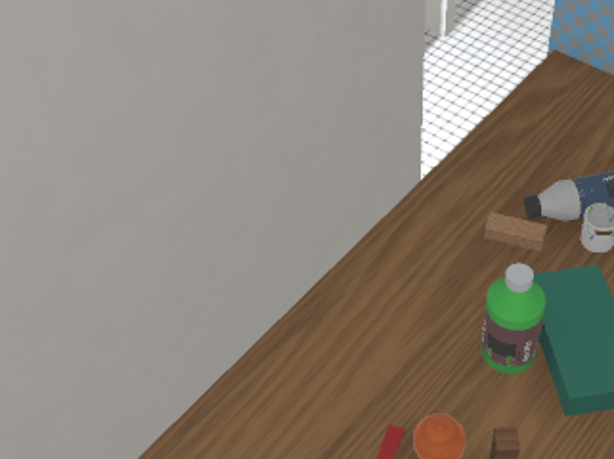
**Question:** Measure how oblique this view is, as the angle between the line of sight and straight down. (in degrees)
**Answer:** 41

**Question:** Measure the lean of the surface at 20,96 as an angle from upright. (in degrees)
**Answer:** 0

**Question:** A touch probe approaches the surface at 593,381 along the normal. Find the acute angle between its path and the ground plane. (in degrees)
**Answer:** 90

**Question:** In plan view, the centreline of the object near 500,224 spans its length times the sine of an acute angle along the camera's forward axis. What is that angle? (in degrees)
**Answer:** 21

